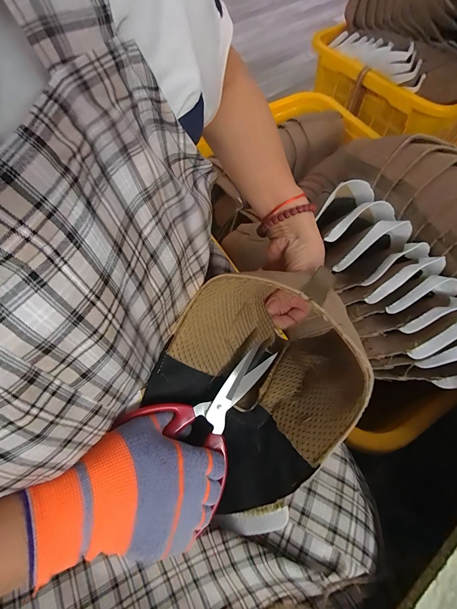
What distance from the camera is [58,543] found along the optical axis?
7.23 inches

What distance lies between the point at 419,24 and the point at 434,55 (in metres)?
0.093

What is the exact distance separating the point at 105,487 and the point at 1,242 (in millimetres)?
180

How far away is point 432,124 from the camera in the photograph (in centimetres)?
82.0

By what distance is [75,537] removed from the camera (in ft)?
0.624

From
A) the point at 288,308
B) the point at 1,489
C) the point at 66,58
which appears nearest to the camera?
the point at 66,58

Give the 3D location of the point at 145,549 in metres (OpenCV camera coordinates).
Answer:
(-0.057, 0.169, 0.206)

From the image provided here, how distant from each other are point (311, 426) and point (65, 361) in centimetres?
20.2

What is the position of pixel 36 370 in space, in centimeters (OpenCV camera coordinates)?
(-8.6, 3.0, 13.4)

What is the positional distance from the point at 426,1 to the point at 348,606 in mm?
1259

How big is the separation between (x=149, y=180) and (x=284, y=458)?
0.246 meters

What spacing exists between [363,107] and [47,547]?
1223 mm

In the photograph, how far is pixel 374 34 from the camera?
0.878 meters

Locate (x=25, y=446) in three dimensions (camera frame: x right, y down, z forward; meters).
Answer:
(-0.103, 0.072, 0.152)

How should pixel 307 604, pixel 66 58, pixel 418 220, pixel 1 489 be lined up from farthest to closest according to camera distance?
pixel 418 220 > pixel 307 604 > pixel 1 489 > pixel 66 58

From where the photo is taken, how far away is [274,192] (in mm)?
337

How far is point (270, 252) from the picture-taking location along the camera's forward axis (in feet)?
1.182

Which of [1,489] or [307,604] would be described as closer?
[1,489]

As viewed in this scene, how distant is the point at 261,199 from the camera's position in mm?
348

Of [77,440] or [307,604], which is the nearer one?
[77,440]

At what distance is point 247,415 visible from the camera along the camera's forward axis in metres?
0.292

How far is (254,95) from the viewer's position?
0.319m

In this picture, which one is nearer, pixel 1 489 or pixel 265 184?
pixel 1 489
